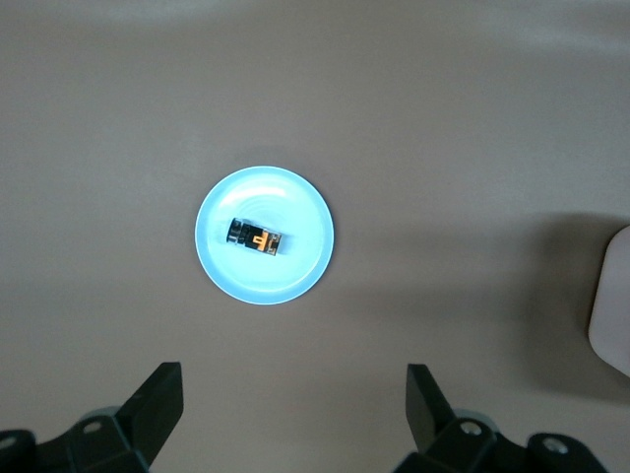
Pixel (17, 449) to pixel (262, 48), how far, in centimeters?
51.3 cm
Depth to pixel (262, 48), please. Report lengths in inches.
19.9 in
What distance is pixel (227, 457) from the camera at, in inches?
21.9 in
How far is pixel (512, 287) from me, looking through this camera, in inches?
20.6 in
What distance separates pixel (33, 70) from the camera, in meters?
0.515 m
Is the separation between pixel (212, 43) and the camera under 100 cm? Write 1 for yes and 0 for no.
1
